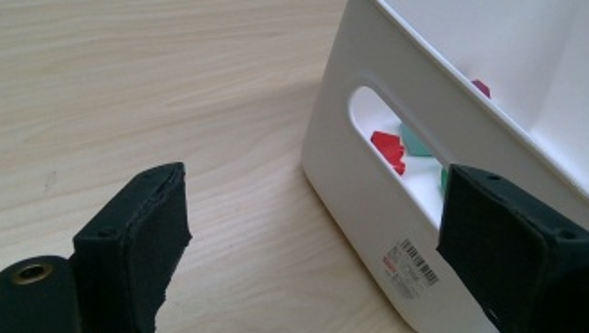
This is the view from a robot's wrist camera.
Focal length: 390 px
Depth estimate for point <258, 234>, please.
25.2 cm.

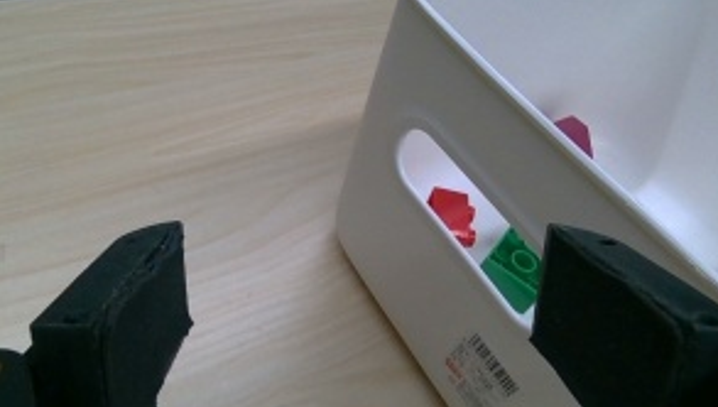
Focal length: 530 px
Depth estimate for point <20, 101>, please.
30.0 cm.

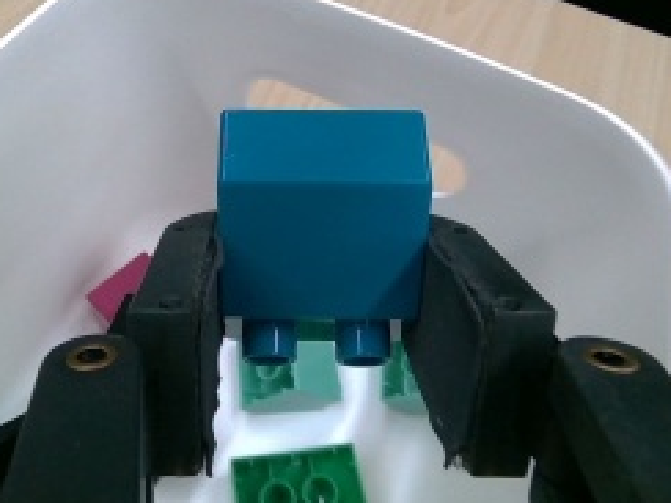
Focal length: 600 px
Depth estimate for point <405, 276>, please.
10.2 cm.

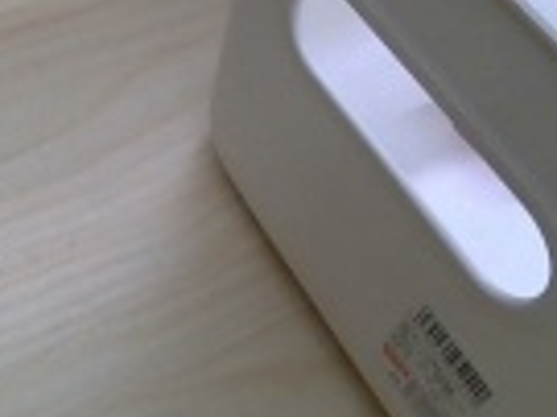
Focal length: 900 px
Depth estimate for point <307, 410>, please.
26.3 cm.

